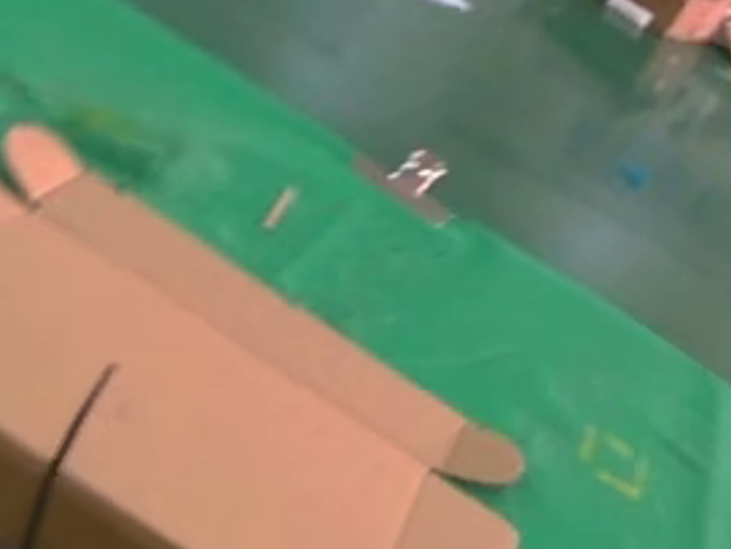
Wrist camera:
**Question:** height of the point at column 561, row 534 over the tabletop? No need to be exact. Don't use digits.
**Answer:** zero millimetres

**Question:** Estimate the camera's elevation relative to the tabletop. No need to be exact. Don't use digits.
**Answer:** three hundred thirty-one millimetres

